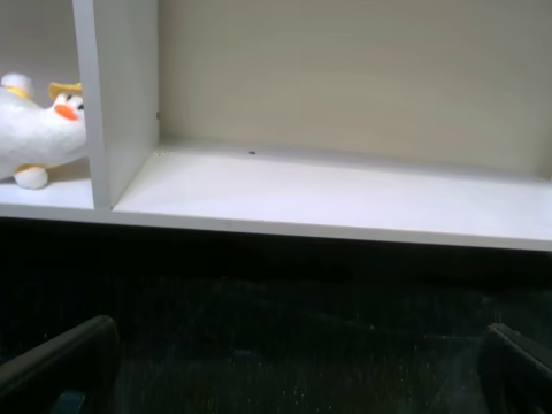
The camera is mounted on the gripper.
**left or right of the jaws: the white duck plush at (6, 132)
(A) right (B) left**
(B)

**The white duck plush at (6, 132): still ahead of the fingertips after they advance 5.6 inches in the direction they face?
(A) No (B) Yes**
(B)

